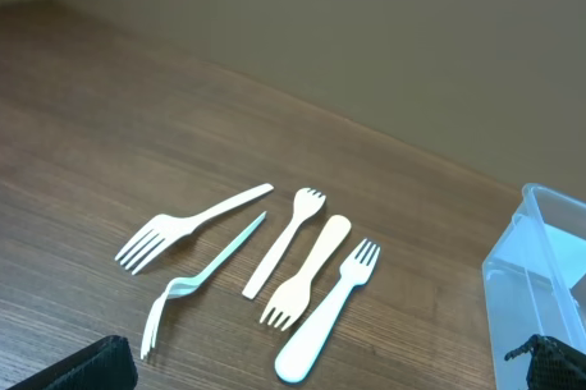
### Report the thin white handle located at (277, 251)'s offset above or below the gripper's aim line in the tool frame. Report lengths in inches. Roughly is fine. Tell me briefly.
Move the gripper 4 in down.

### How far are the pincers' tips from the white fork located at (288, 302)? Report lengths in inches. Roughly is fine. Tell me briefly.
Approximately 9 in.

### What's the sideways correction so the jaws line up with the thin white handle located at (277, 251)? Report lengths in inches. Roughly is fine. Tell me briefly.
My estimate is 2 in left.

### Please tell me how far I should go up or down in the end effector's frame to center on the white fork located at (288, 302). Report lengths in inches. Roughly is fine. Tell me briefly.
Shift 5 in down.

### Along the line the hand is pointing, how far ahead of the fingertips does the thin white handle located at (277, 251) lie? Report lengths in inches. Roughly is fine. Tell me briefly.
I'd say 9 in.

